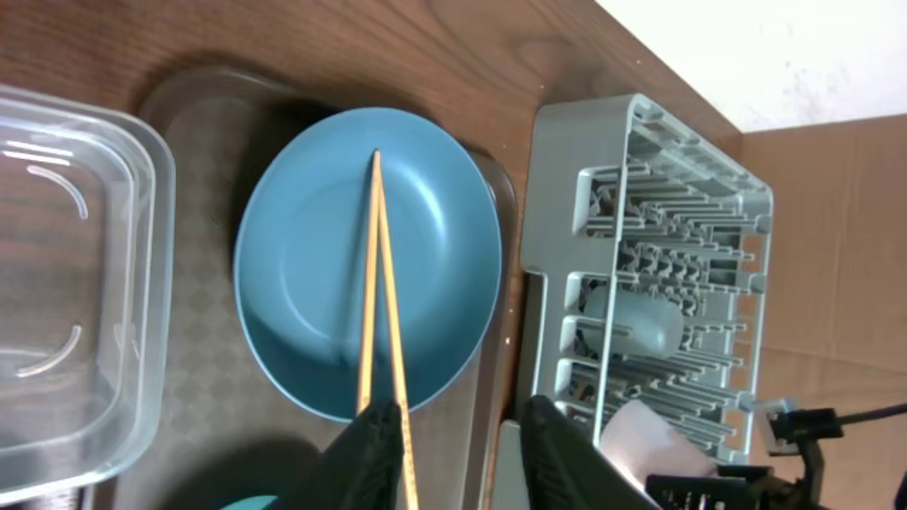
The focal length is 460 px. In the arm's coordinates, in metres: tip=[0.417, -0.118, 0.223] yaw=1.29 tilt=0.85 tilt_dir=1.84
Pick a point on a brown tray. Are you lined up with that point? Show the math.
Brown tray: at (237, 441)
Going straight down, the gripper lands at: (176, 296)
Gap right in the picture ≈ 0.031 m
Gap up in the picture ≈ -0.094 m
Picture right, in the arm's axes = (cos(yaw), sin(yaw)) = (cos(1.29), sin(1.29)) = (0.277, 0.961)
Picture up, in the arm's axes = (-sin(yaw), cos(yaw)) = (-0.961, 0.277)
Move = gap right × picture right + gap up × picture up = 0.031 × (0.277, 0.961) + (-0.094) × (-0.961, 0.277) = (0.099, 0.004) m
Target = tip + move = (0.417, -0.118) + (0.099, 0.004) = (0.516, -0.114) m
Length of the move = √(0.099² + 0.004²) = 0.099 m
Lined up (within 0.02 m)? 0.099 ≥ 0.02, so no
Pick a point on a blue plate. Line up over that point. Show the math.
Blue plate: at (301, 241)
Going straight down, the gripper lands at: (176, 296)
Gap right in the picture ≈ 0.071 m
Gap up in the picture ≈ 0.030 m
Picture right, in the arm's axes = (cos(yaw), sin(yaw)) = (cos(1.29), sin(1.29)) = (0.277, 0.961)
Picture up, in the arm's axes = (-sin(yaw), cos(yaw)) = (-0.961, 0.277)
Move = gap right × picture right + gap up × picture up = 0.071 × (0.277, 0.961) + 0.030 × (-0.961, 0.277) = (-0.009, 0.077) m
Target = tip + move = (0.417, -0.118) + (-0.009, 0.077) = (0.408, -0.041) m
Length of the move = √((-0.009)² + 0.077²) = 0.078 m
Already lined up (within 0.02 m)? 0.078 ≥ 0.02, so no
